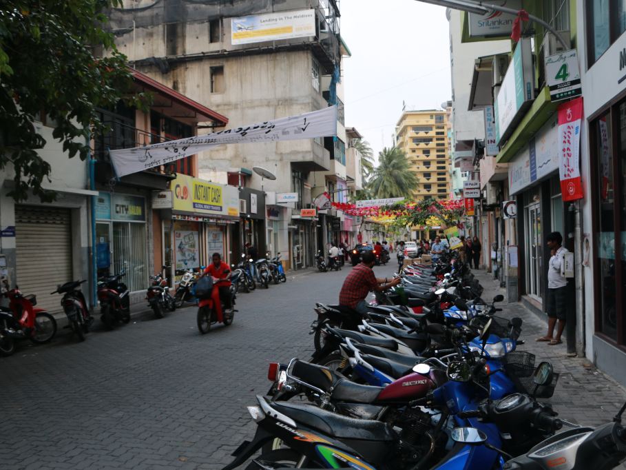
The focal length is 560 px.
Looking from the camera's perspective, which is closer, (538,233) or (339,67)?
(538,233)

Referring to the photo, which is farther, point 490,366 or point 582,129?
point 582,129

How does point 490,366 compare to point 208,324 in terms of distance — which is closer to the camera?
point 490,366

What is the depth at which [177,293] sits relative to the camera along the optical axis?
16079mm

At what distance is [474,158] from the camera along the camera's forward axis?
1058 inches

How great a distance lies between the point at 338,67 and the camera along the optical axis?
131 feet

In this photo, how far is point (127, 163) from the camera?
579 inches

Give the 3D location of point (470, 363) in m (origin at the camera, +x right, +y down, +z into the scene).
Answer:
(1.07, 0.88, 3.84)

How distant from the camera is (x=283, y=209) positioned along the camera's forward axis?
1338 inches

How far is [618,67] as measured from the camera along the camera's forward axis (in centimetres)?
633

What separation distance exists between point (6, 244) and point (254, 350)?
6.47 meters

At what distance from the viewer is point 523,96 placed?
1027cm

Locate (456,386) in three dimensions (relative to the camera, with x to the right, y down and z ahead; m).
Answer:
(0.94, 0.99, 3.70)

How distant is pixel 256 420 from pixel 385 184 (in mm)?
67633

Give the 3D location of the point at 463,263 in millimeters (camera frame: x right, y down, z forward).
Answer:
(3630, 688, 13577)

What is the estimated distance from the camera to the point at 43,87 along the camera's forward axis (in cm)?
770

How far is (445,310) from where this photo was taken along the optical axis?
7.35 m

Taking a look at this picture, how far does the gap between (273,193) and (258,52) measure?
336 inches

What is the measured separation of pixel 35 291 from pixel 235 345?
6.47 m

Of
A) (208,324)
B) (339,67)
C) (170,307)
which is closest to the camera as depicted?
(208,324)

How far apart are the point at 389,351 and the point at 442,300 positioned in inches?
96.0

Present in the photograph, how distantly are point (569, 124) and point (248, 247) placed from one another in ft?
60.3

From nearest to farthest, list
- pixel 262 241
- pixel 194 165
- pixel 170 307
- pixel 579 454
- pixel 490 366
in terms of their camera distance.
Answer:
1. pixel 579 454
2. pixel 490 366
3. pixel 170 307
4. pixel 194 165
5. pixel 262 241
